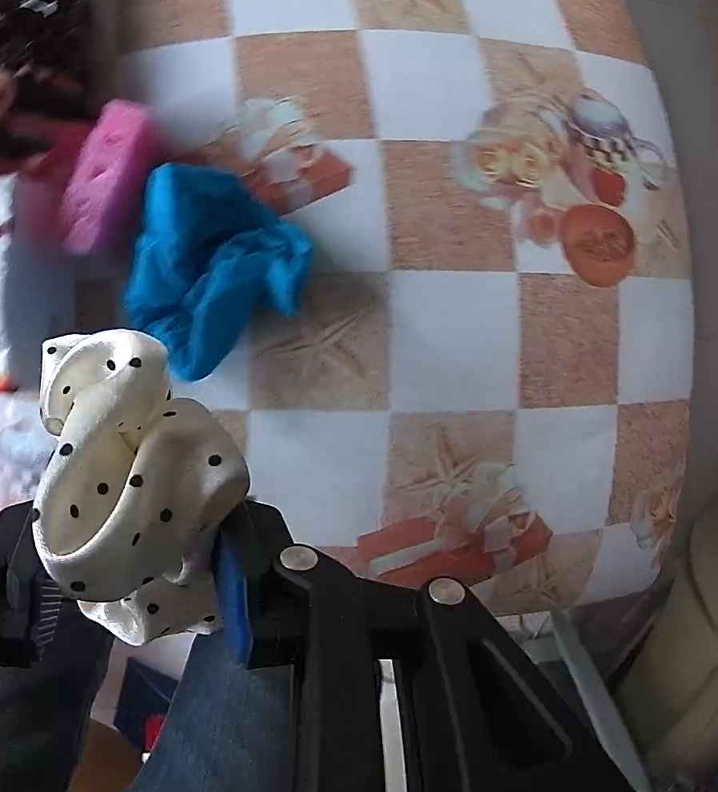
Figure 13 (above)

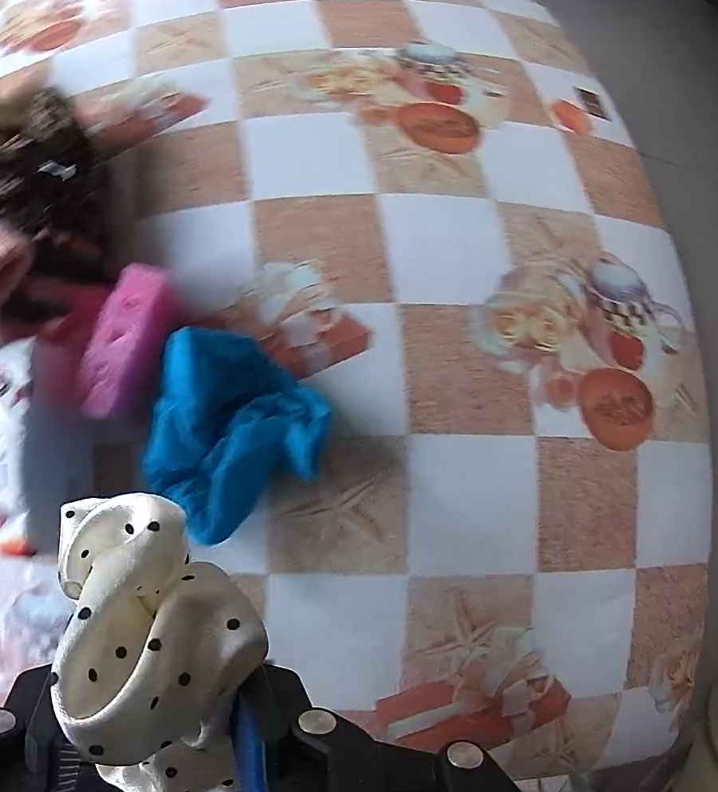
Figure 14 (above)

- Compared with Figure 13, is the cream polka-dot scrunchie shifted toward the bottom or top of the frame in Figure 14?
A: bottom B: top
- A
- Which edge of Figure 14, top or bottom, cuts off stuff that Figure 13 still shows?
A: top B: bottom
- B
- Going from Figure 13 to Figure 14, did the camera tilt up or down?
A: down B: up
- B
